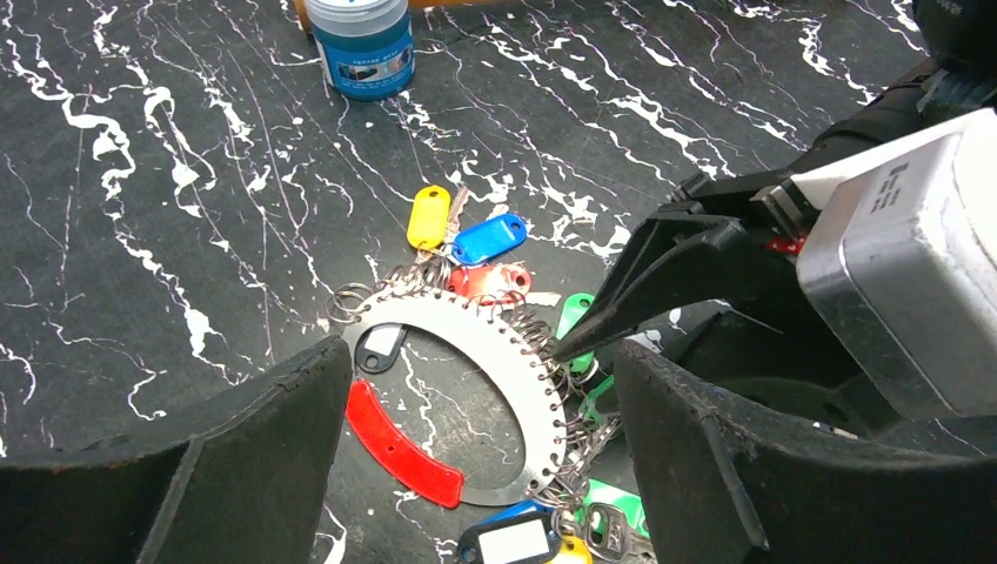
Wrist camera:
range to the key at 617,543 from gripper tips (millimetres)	147
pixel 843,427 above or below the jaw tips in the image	below
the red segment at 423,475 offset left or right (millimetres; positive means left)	+29
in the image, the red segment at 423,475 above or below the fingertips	below
